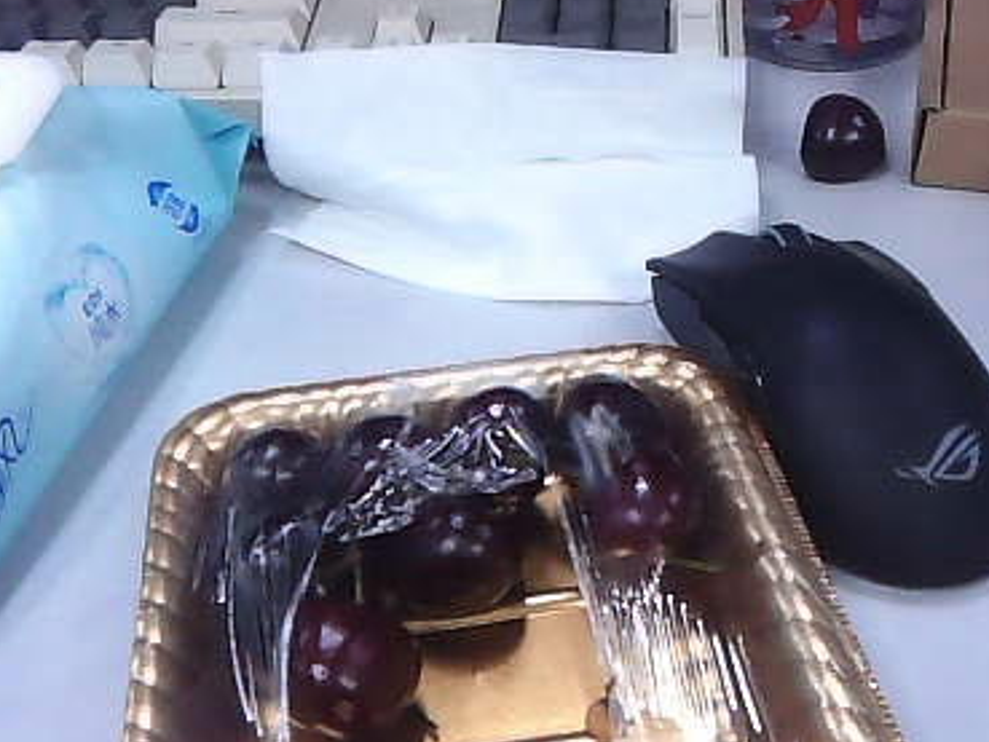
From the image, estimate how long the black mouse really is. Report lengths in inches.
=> 4.2 inches or so.
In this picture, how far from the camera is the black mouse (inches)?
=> 10.9 inches, roughly.
